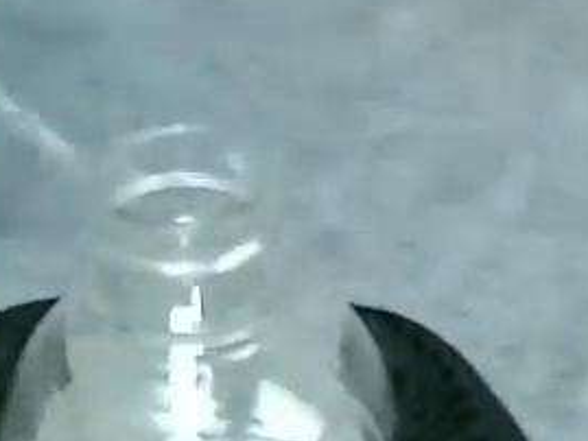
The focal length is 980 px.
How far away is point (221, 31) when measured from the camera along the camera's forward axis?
22.2 centimetres

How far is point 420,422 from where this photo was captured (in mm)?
106

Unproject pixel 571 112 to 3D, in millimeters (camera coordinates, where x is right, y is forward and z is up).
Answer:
(67, 240, 26)

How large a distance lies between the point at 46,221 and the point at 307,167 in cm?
6.3

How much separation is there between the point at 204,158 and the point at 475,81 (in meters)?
0.07

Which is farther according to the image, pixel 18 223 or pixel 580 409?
pixel 580 409

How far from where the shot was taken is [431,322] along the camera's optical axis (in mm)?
254

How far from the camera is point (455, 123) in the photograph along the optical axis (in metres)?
0.24

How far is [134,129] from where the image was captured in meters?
0.23

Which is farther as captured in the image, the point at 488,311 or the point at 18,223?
the point at 488,311

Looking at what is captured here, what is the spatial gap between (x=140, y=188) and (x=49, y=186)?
22 mm

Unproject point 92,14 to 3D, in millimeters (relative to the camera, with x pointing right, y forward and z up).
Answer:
(-45, 217, 46)

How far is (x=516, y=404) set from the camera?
0.27 m

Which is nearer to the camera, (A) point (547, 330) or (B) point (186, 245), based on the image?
(B) point (186, 245)

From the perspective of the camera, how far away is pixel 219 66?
225mm

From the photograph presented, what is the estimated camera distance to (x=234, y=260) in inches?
9.08

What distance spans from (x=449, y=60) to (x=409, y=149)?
23 millimetres

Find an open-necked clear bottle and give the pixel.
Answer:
(195,433)
